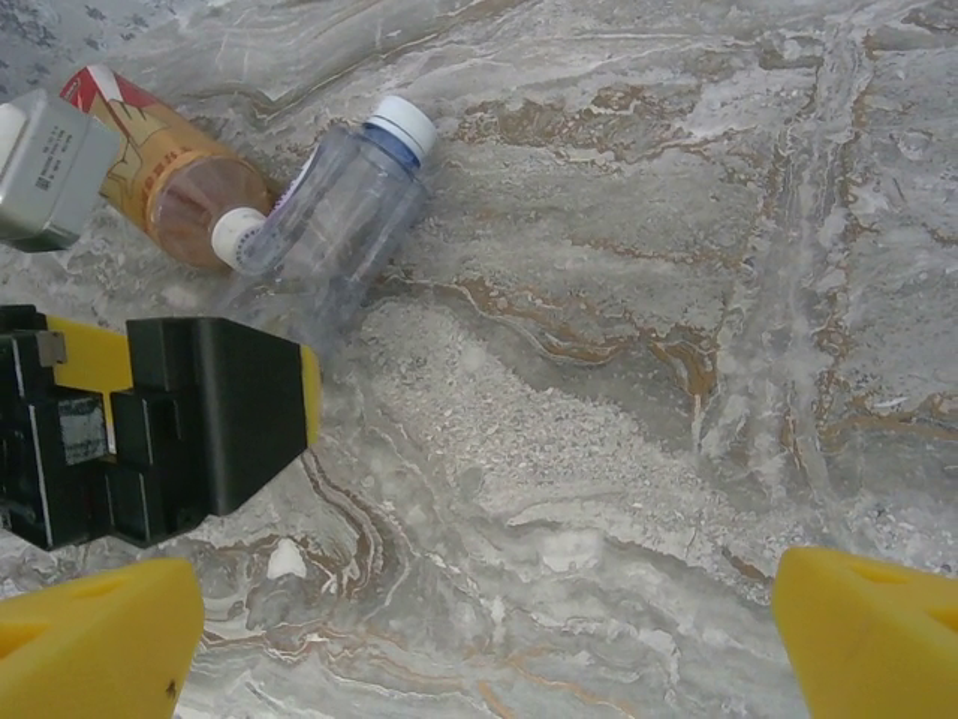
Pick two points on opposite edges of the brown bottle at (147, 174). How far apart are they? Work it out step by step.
Actual size ~ 6.1 cm
Endpoints: (121, 213), (186, 119)
Size in the image = sqrt((186 - 121)**2 + (213 - 119)**2) = 114 px
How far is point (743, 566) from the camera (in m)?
0.20
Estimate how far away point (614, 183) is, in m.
0.27
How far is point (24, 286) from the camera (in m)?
0.41
